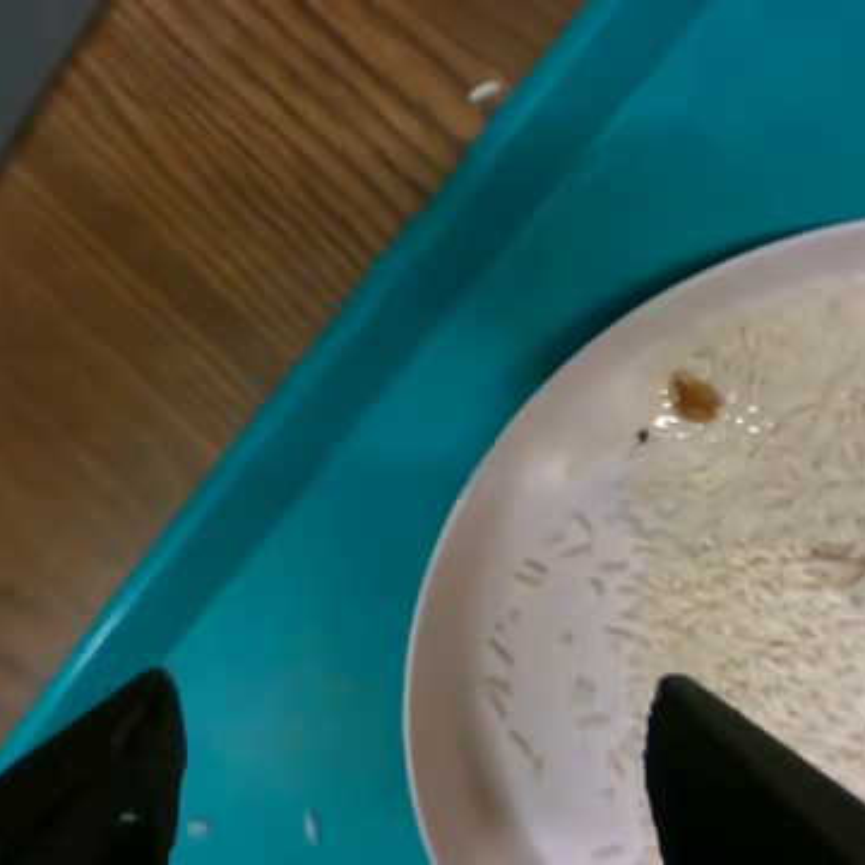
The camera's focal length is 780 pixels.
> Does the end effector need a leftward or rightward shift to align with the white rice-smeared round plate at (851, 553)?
right
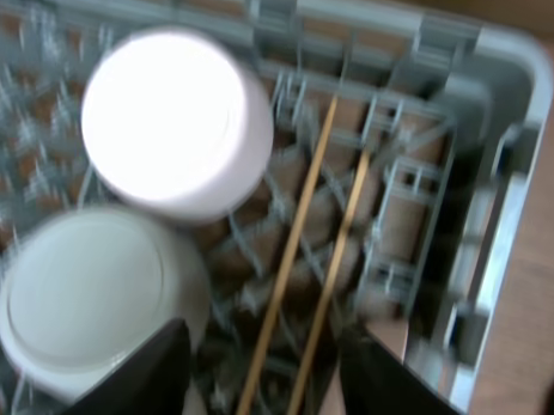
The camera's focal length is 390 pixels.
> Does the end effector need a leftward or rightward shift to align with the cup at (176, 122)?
left
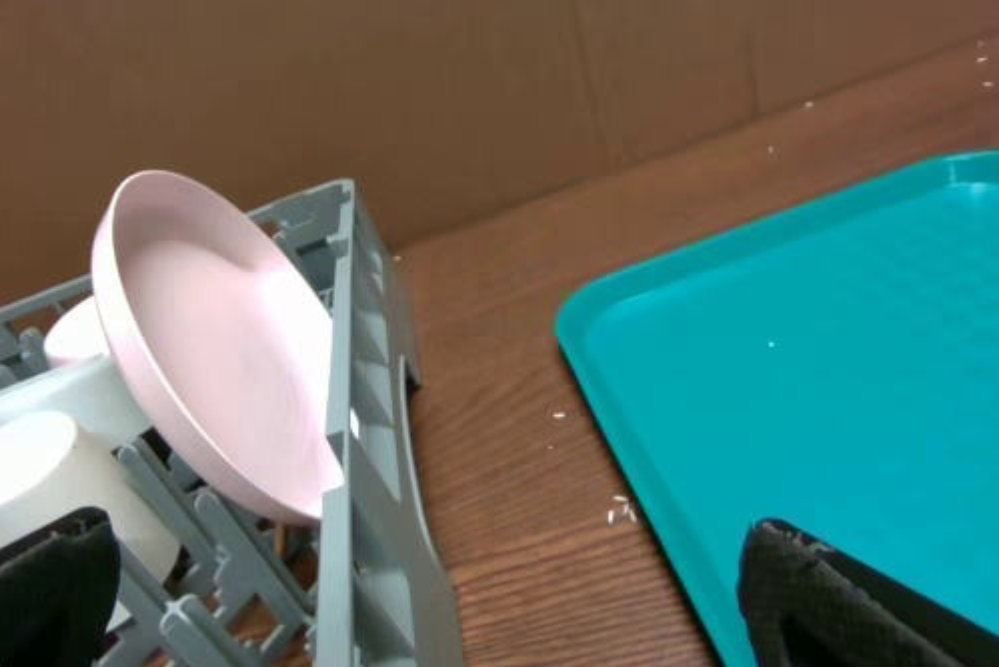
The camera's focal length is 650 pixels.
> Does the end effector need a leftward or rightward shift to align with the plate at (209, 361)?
left
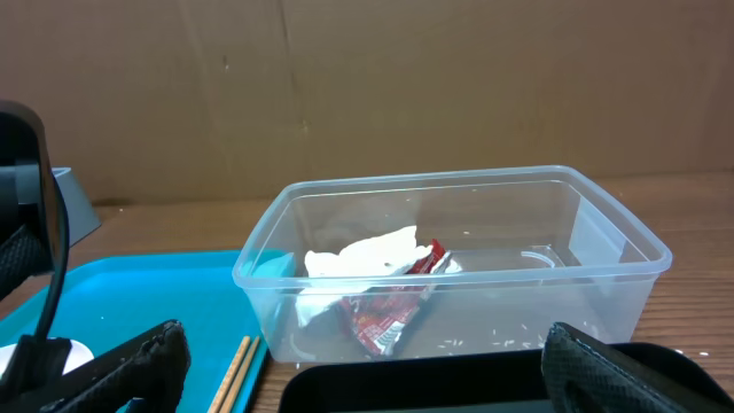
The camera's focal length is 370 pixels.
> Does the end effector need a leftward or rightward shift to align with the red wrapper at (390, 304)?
right
